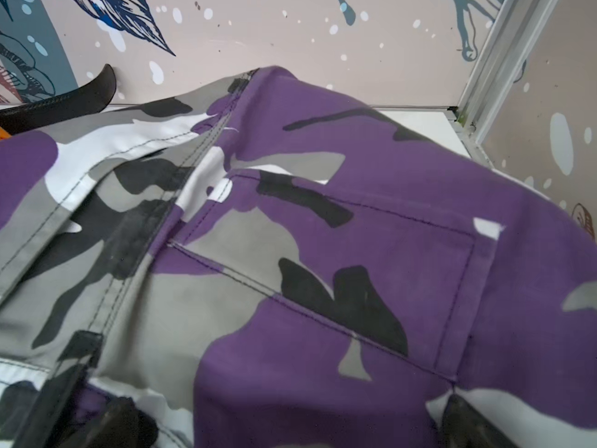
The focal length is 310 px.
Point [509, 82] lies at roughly 0.42 meters from the camera.
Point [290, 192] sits 0.17 meters from the camera.
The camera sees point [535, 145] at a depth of 0.38 meters.
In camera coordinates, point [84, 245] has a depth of 0.15 meters.
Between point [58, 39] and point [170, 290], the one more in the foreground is point [170, 290].
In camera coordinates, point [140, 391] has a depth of 0.11 meters.
